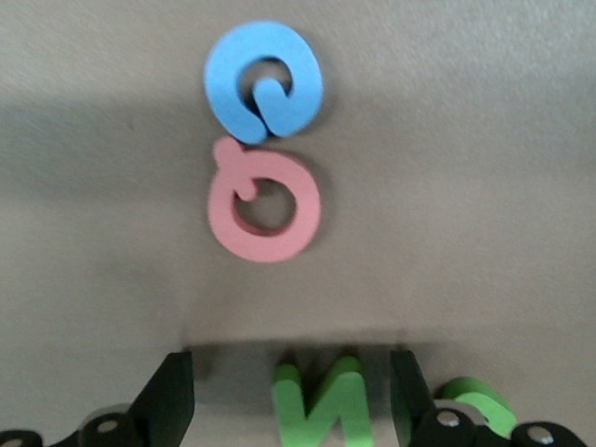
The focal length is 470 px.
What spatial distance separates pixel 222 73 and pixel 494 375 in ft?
0.420

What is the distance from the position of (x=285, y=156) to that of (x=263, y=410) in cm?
8.8

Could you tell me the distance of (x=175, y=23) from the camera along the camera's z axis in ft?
0.430

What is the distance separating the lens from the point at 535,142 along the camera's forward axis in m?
0.134

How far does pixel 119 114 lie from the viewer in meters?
0.139

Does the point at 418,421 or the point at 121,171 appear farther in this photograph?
the point at 121,171

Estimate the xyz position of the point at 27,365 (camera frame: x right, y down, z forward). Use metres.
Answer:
(-0.090, 0.047, 0.163)

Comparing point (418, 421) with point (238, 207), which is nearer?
point (418, 421)

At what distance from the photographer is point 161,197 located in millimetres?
145

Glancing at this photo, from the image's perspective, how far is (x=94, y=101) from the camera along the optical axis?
13.8cm

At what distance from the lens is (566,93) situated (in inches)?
5.12

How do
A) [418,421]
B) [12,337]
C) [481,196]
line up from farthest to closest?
[12,337] → [481,196] → [418,421]

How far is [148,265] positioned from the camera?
0.151 meters

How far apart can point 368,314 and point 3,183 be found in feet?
0.391

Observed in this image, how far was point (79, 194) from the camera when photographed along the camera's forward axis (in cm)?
14.6

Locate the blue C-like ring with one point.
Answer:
[265, 94]

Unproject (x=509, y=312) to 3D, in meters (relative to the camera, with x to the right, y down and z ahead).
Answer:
(0.068, 0.028, 0.149)
